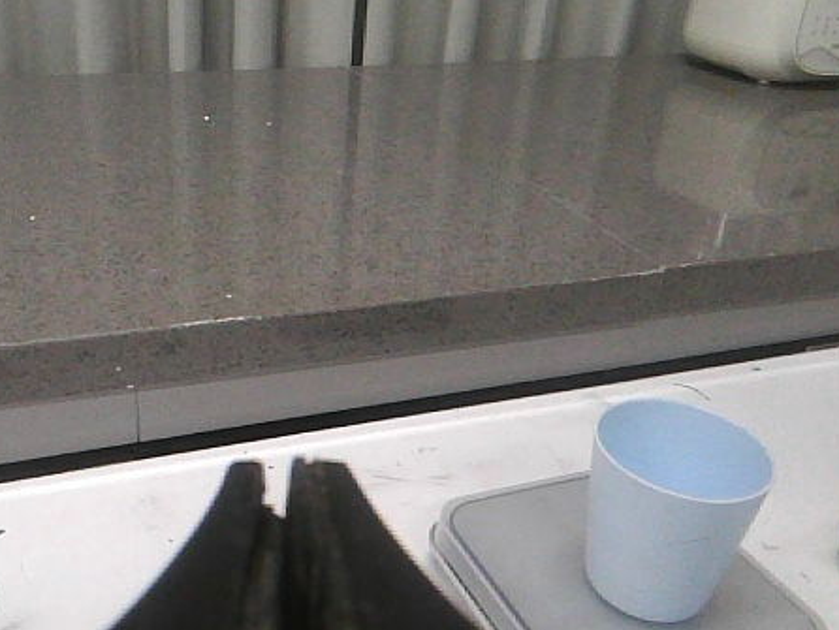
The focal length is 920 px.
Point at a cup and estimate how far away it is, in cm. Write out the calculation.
Location: (681, 476)
Edges: (610, 603), (706, 411)
Size in pixels = sqrt((706 - 610)^2 + (603 - 411)^2) = 215 px
Actual size: about 10.1 cm
Depth = focal length * actual size / size in pixels = 920 * 10.1 / 215 = 43.2 cm
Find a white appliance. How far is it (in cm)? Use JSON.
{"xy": [791, 2], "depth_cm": 110.3}
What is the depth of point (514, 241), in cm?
69.0
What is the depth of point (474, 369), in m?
0.654
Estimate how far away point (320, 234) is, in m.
0.691
